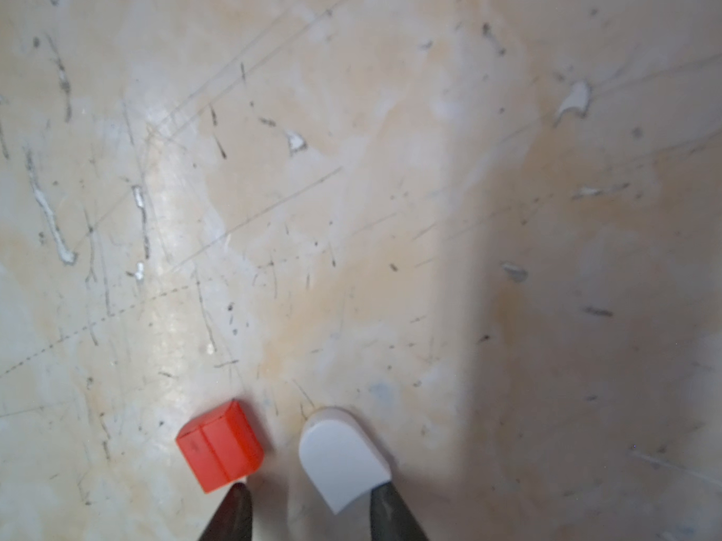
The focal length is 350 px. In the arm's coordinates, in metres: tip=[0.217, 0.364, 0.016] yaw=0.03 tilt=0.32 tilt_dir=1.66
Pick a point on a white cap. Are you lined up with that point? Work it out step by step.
White cap: at (341, 456)
Going straight down, the gripper lands at: (312, 495)
Error right in the image: about 0.007 m
Error up in the image: about 0.014 m
Image right, in the arm's axes = (cos(yaw), sin(yaw)) = (cos(0.03), sin(0.03)) = (1.000, 0.030)
Image up, in the arm's axes = (-sin(yaw), cos(yaw)) = (-0.030, 1.000)
Move = error right * image right + error up * image up = 0.007 * (1.000, 0.030) + 0.014 * (-0.030, 1.000) = (0.007, 0.014) m
Target = tip + move = (0.217, 0.364) + (0.007, 0.014) = (0.224, 0.378) m
Length of the move = sqrt(0.007^2 + 0.014^2) = 0.016 m
Lined up (within 0.02 m)? 0.016 < 0.02, so yes
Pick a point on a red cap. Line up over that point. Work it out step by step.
Red cap: at (219, 446)
Going straight down, the gripper lands at: (312, 495)
Error right in the image: about -0.025 m
Error up in the image: about 0.017 m
Image right, in the arm's axes = (cos(yaw), sin(yaw)) = (cos(0.03), sin(0.03)) = (1.000, 0.030)
Image up, in the arm's axes = (-sin(yaw), cos(yaw)) = (-0.030, 1.000)
Move = error right * image right + error up * image up = -0.025 * (1.000, 0.030) + 0.017 * (-0.030, 1.000) = (-0.026, 0.016) m
Target = tip + move = (0.217, 0.364) + (-0.026, 0.016) = (0.191, 0.380) m
Length of the move = sqrt((-0.026)^2 + 0.016^2) = 0.031 m
Lined up already (within 0.02 m)? 0.031 >= 0.02, so no
